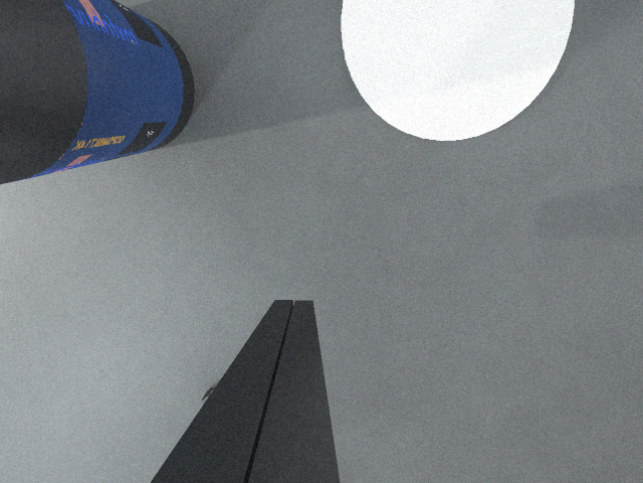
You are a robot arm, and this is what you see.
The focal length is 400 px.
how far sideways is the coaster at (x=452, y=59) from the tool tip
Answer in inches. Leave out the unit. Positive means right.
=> 2.4
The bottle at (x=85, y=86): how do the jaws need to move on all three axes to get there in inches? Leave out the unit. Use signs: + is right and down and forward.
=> (-1.7, -2.7, -0.7)
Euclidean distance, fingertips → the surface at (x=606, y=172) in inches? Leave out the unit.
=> 6.2
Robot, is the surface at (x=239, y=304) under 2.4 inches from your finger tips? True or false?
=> False
